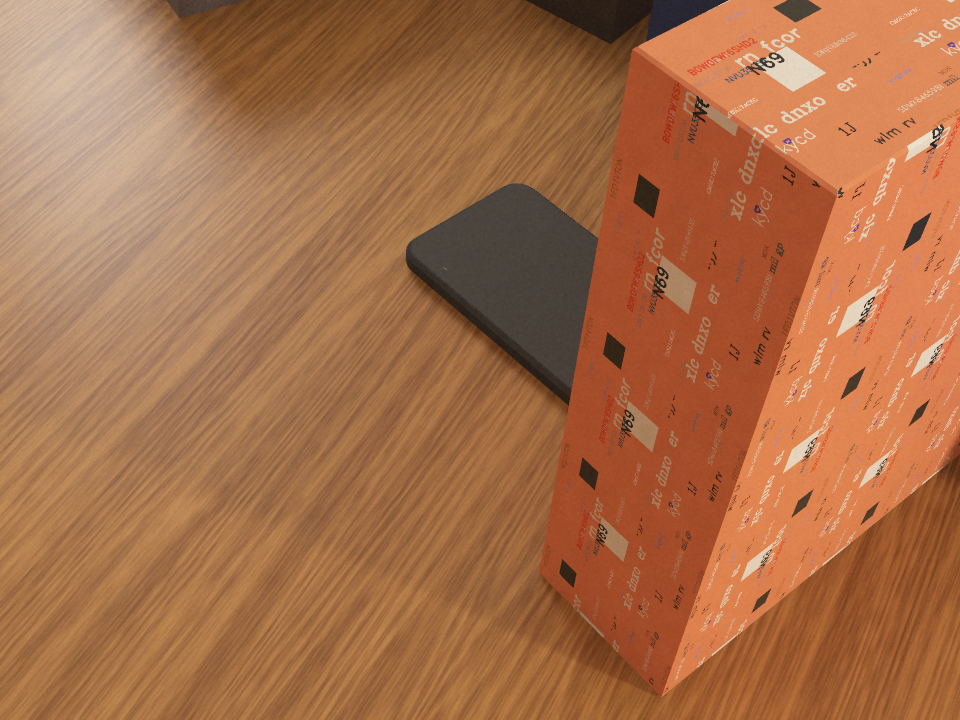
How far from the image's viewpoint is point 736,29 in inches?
12.29

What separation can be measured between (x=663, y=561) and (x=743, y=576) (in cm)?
3.1

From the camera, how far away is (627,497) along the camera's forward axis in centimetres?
40.2

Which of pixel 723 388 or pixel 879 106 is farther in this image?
pixel 723 388

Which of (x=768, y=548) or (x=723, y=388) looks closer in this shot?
(x=723, y=388)

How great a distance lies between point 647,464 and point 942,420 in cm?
13.6

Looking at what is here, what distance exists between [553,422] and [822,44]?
232 mm

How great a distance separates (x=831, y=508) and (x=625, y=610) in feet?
0.240

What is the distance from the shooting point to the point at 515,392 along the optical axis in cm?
52.5

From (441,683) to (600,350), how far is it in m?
0.135

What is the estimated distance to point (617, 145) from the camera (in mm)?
327

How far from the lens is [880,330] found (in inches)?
13.98

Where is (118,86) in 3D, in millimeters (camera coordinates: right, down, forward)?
(-164, -124, 627)

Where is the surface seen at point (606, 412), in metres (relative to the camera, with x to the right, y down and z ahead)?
(0.036, 0.015, 0.389)

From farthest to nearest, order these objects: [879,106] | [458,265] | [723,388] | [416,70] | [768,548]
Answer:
[416,70]
[458,265]
[768,548]
[723,388]
[879,106]

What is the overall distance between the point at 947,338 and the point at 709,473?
0.094 metres

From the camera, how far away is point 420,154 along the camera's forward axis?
61.0 centimetres

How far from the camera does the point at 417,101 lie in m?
0.634

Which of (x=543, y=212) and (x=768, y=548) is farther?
(x=543, y=212)

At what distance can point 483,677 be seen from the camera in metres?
0.447

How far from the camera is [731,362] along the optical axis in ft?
1.090

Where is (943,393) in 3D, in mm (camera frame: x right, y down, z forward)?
(149, 11, 442)

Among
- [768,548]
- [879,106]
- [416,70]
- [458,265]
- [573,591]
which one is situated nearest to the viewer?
[879,106]
